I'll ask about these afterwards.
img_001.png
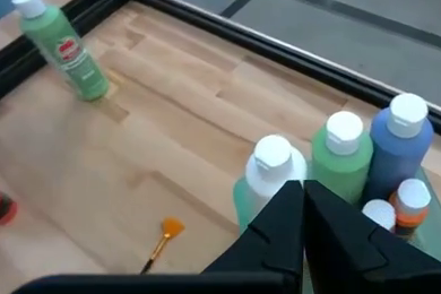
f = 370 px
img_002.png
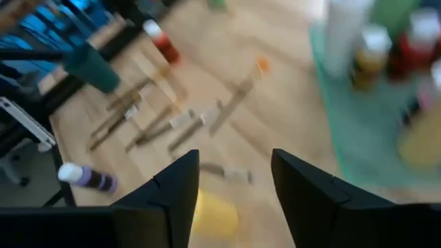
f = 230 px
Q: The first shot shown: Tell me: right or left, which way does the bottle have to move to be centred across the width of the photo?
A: right
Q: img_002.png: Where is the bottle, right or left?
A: right
